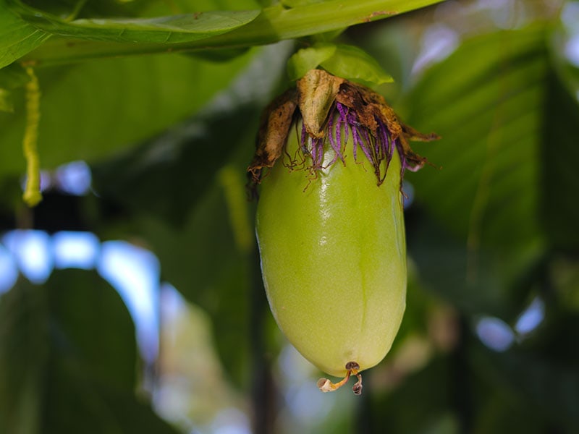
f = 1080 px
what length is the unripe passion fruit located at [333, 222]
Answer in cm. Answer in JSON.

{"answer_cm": 12.0}

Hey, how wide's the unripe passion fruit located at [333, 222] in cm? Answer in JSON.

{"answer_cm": 5.6}

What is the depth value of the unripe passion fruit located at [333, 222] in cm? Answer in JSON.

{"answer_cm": 40.7}

